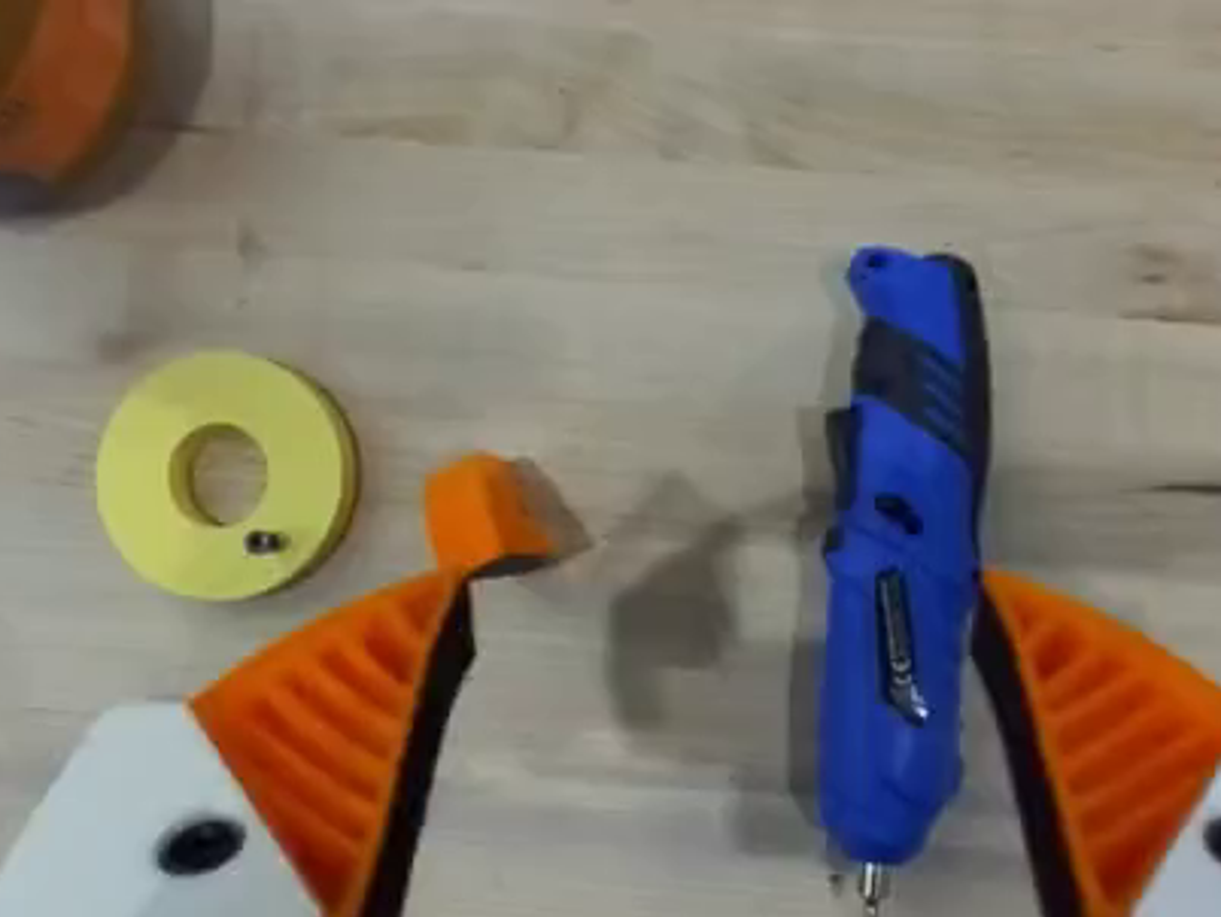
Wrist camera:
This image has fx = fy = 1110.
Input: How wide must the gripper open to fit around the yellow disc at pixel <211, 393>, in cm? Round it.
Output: 9
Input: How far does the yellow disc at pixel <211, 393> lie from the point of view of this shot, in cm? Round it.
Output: 39
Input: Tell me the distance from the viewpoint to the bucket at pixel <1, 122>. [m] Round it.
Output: 0.35
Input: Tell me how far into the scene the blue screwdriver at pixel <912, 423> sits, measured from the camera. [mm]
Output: 364
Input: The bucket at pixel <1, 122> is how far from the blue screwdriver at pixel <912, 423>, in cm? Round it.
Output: 30
